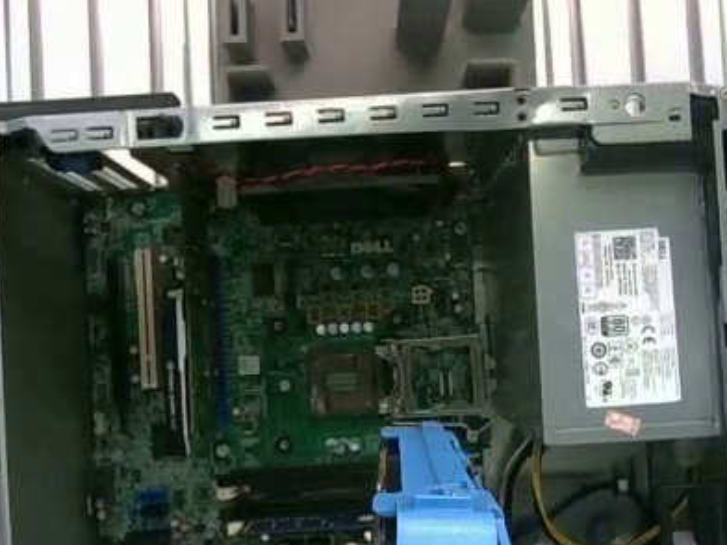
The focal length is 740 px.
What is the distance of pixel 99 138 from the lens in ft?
1.036

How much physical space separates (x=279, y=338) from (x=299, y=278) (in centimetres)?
3.9

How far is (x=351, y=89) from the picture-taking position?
487mm

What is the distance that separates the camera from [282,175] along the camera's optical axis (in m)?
0.328

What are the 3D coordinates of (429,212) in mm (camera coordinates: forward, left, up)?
(467, -42, 37)

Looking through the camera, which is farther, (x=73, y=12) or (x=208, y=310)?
(x=73, y=12)

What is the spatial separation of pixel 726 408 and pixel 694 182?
0.331 feet

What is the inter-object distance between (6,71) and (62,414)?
242mm

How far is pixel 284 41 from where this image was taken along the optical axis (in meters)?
0.467

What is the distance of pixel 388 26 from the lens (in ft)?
1.609

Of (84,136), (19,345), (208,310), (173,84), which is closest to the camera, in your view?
(84,136)

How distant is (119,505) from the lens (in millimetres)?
454

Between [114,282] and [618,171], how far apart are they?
11.98 inches

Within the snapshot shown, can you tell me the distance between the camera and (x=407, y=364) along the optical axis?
453 mm

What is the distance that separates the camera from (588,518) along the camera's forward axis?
458 millimetres

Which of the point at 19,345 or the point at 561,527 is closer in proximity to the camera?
the point at 19,345

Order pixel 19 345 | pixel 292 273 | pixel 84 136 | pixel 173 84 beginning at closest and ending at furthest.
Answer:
1. pixel 84 136
2. pixel 19 345
3. pixel 292 273
4. pixel 173 84

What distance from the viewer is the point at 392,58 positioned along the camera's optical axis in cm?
48.8

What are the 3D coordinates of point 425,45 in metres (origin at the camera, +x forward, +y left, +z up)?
(0.484, -0.041, 0.146)

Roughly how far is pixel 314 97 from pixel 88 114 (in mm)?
194

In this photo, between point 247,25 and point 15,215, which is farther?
point 247,25

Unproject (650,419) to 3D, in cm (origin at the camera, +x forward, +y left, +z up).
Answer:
(31.6, -12.6, -6.5)

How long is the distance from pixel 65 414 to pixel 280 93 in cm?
23.7
